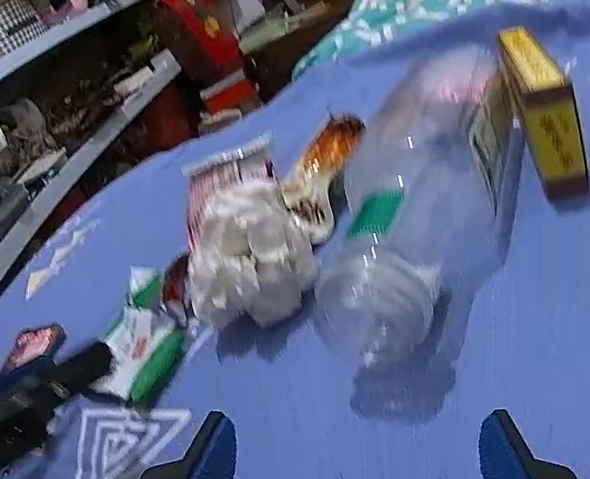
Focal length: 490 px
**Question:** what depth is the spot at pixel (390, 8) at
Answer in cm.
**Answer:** 77.8

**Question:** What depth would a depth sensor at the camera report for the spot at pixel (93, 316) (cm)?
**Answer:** 37.0

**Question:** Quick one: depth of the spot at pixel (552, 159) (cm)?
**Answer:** 20.3

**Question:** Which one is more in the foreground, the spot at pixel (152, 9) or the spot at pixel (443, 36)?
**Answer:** spot at pixel (443, 36)

